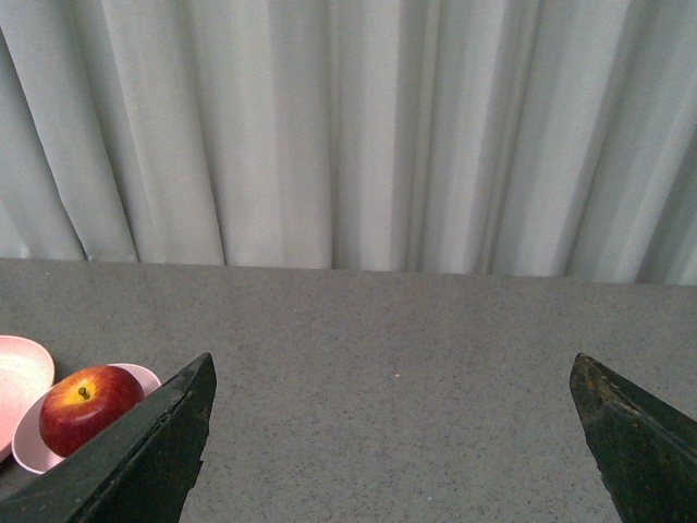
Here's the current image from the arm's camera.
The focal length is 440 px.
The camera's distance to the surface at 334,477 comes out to 39 centimeters.
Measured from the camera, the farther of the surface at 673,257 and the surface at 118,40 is the surface at 673,257.
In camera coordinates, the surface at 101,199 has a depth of 65 centimeters.
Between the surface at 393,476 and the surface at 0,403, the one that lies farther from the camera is the surface at 0,403.
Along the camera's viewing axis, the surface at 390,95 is 57 centimeters out.
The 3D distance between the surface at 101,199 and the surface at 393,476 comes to 57 centimeters.
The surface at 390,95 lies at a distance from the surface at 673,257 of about 52 centimeters.
